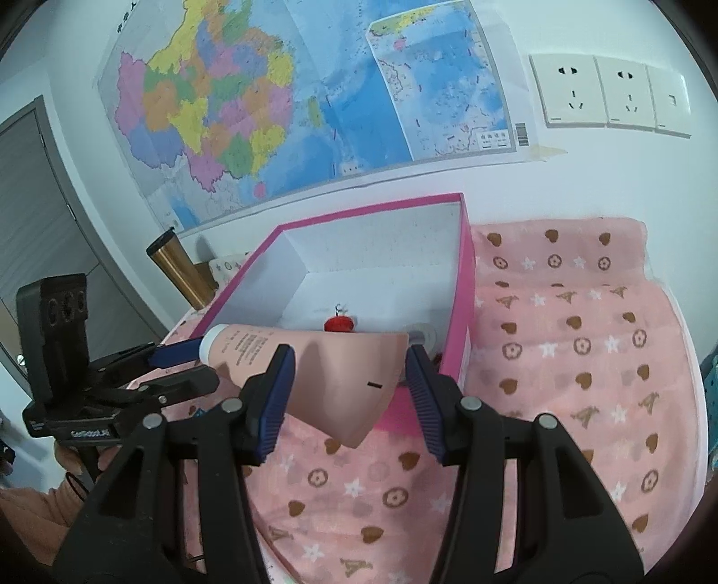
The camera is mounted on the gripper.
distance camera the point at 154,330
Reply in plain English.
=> The estimated depth of the point at 154,330 from the camera is 51.2 in.
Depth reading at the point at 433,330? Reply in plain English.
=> The camera sees the point at 433,330 at a depth of 11.6 in.
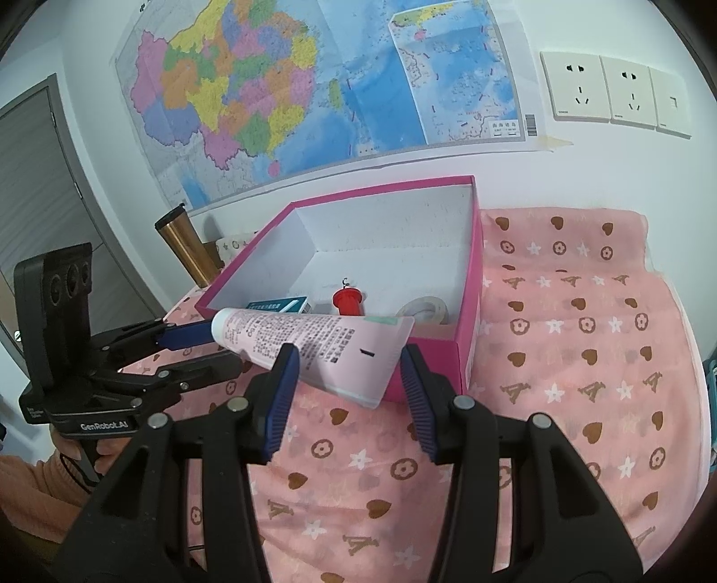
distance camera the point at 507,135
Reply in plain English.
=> The estimated depth of the point at 507,135 from the camera is 10.4 in.
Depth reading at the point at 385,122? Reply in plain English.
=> The camera sees the point at 385,122 at a depth of 12.8 in.
